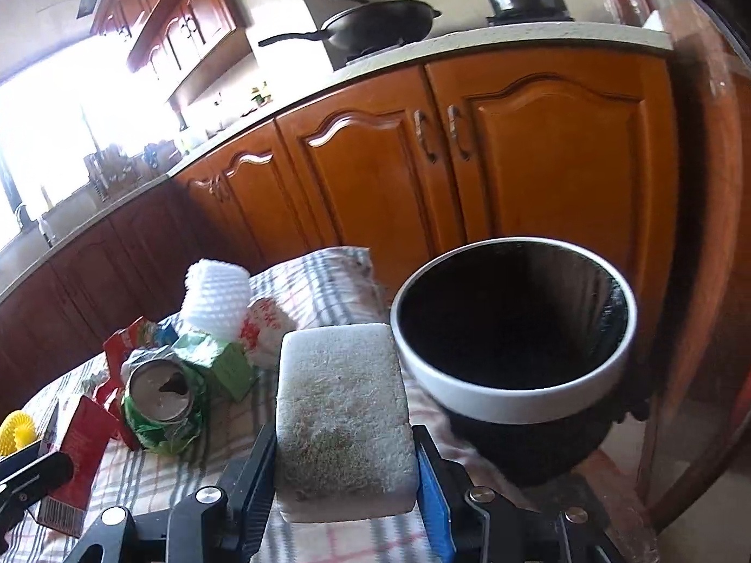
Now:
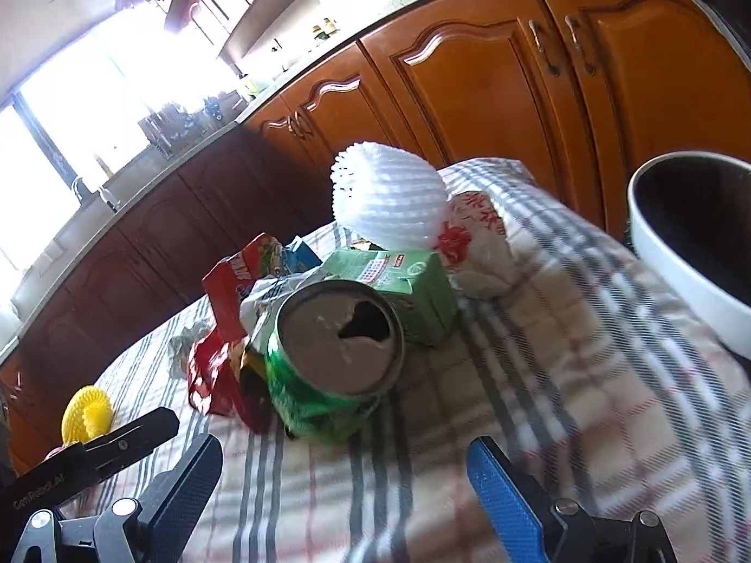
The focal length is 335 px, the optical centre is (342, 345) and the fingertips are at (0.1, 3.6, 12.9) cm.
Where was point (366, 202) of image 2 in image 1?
[192, 309]
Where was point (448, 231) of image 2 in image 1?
[247, 326]
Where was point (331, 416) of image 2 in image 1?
[163, 437]
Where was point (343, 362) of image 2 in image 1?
[159, 404]
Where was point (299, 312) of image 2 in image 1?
[142, 376]
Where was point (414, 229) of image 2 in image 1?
[223, 326]
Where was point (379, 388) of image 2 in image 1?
[177, 420]
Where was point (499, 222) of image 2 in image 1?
[277, 320]
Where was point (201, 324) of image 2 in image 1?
[103, 372]
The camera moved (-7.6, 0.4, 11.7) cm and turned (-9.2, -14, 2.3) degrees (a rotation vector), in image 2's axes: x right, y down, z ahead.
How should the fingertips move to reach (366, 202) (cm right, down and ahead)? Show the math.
Match in image 1: (192, 309)
Lens distortion: too large to triangulate
Depth by eye ~ 17.1 cm
Right of the camera ~ 1.3 cm
Down from the camera ~ -7.9 cm
From the fingertips = (right, down, depth) - fingertips = (1.3, -7.9, 17.1) - (0.1, 3.6, 12.9) = (1.2, -11.5, 4.2) cm
Between the fingers? no
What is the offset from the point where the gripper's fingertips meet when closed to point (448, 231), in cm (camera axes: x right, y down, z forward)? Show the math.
Match in image 1: (247, 326)
Lens distortion: too large to triangulate
Depth by eye ~ 17.7 cm
Right of the camera ~ 6.1 cm
Down from the camera ~ -6.5 cm
From the fingertips = (right, down, depth) - fingertips = (6.1, -6.5, 17.7) - (0.1, 3.6, 12.9) = (6.0, -10.1, 4.8) cm
Between the fingers? no
